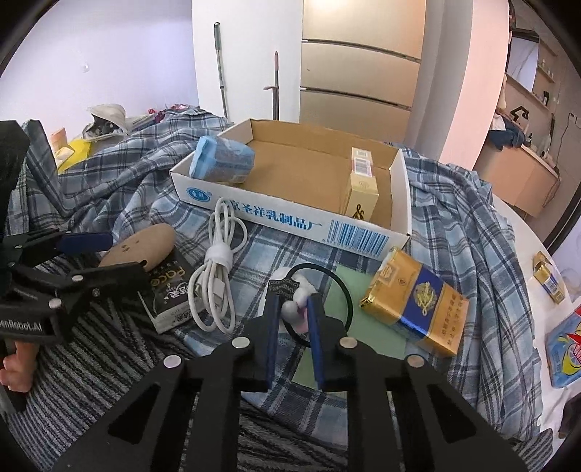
### Find how much deeper the spot at pixel (210,171) is than the spot at pixel (278,301) in this image.
around 0.09 m

### Find how much deeper the spot at pixel (161,296) is than the spot at pixel (365,350) in this image.
around 0.06 m

### Find how much deeper the spot at pixel (429,136) is than the spot at pixel (257,312) in this image.
around 0.92 m

